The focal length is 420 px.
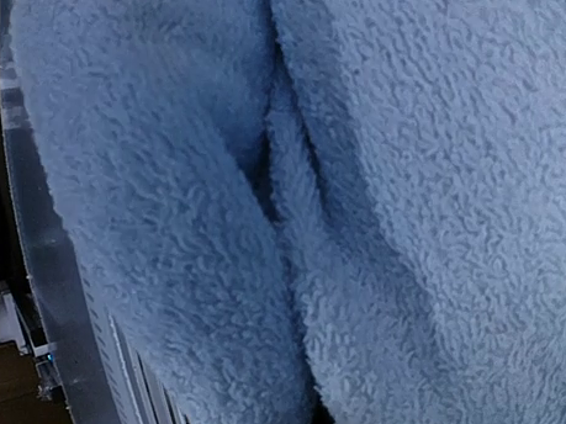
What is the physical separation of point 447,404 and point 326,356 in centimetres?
2.4

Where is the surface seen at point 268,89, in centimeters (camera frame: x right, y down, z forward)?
(-0.3, -2.3, 7.5)

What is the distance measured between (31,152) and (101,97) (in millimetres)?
370

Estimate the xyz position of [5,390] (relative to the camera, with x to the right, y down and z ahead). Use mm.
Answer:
(-1516, 1001, 1811)

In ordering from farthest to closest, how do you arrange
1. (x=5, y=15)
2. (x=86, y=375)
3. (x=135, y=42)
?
1. (x=5, y=15)
2. (x=86, y=375)
3. (x=135, y=42)

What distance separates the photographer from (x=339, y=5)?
2.57 inches

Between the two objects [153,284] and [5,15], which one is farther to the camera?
[5,15]

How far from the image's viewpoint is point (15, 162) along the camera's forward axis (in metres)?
0.465

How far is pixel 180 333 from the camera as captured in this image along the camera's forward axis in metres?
0.061

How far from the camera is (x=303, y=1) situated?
6.8 centimetres

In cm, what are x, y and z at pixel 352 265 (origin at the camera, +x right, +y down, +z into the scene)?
(1.2, 0.9, 7.3)

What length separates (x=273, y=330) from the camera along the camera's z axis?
67 mm

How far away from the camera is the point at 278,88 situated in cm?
7.6

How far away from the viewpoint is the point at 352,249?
0.074 metres

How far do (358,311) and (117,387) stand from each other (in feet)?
0.888

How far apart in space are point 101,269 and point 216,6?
47mm

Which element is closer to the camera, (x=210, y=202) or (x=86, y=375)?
(x=210, y=202)

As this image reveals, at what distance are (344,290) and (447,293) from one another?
0.018m

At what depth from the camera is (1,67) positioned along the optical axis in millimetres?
478

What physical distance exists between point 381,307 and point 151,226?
0.134 ft

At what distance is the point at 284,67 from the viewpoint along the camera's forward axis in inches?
3.01

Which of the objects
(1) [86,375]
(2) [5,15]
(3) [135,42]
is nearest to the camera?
(3) [135,42]

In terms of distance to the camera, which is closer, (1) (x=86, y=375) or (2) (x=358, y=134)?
(2) (x=358, y=134)
